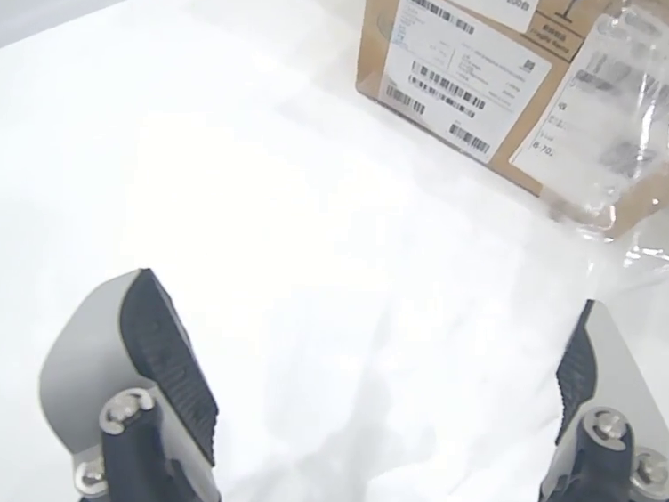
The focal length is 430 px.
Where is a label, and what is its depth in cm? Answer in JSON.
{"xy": [455, 76], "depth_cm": 28.0}
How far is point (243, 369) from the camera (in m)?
0.251
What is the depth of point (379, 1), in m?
0.265
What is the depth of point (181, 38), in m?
0.332
